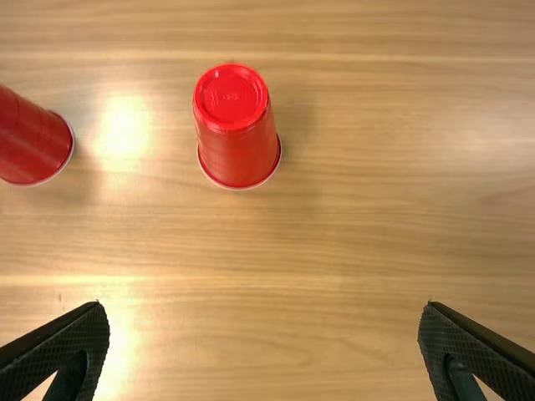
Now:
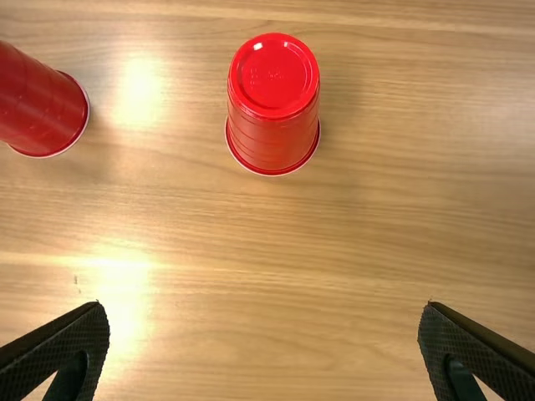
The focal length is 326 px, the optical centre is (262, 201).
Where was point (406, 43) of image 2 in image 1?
[349, 72]
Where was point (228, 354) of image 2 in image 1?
[208, 359]
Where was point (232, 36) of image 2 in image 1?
[200, 73]
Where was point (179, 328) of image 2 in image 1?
[160, 337]
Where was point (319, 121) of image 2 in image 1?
[280, 139]
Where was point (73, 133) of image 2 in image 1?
[59, 162]
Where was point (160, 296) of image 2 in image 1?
[141, 307]
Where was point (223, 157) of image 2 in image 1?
[196, 176]
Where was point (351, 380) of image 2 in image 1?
[327, 374]
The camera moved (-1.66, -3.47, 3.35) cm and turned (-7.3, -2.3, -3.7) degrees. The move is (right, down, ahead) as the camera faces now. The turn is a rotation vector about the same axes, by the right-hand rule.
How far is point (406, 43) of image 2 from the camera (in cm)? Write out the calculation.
Match in image 1: (349, 72)
Lens distortion: small
With the camera's turn undone = (349, 72) rotated by (7.3, 2.3, 3.7) degrees = (379, 26)
Shift in x = 379 - 406 = -27 px
Pixels from centre = 379 - 262 = 117 px
Depth = (focal length × move right - pixels from centre × move ahead) / shift = (326 × (-1.66) - 117 × 3.35) / (-27) = (-541.16 - 391.95) / (-27) = -933.11 / (-27) = 34.6 cm
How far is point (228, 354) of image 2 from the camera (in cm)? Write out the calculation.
Match in image 1: (208, 359)
Lens distortion: small
With the camera's turn undone = (208, 359) rotated by (7.3, 2.3, 3.7) degrees = (216, 307)
Shift in y = 307 - 354 = -47 px
Pixels from centre = 307 - 201 = 106 px
Depth = (focal length × move down - pixels from centre × move ahead) / shift = (326 × (-3.47) - 106 × 3.35) / (-47) = (-1131.22 - 355.1) / (-47) = -1486.32 / (-47) = 31.6 cm
